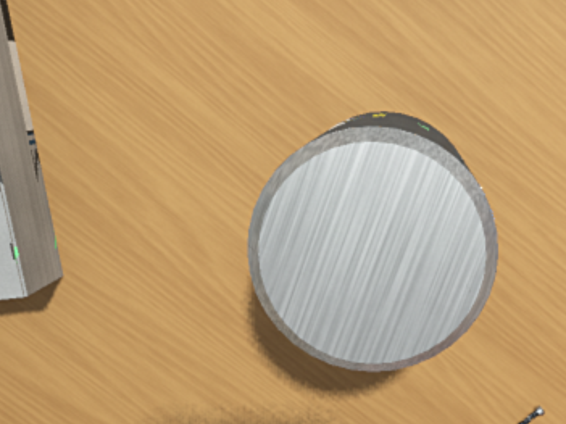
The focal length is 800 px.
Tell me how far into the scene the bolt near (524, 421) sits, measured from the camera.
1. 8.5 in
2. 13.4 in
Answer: 2
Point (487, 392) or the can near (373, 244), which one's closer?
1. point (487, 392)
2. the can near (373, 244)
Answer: 2
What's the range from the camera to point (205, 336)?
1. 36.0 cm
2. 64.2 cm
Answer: 1
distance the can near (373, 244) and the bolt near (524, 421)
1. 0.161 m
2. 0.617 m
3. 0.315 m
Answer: 1
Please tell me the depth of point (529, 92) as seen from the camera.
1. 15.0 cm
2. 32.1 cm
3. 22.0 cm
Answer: 2
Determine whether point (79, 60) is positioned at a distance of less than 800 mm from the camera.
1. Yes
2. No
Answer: 1
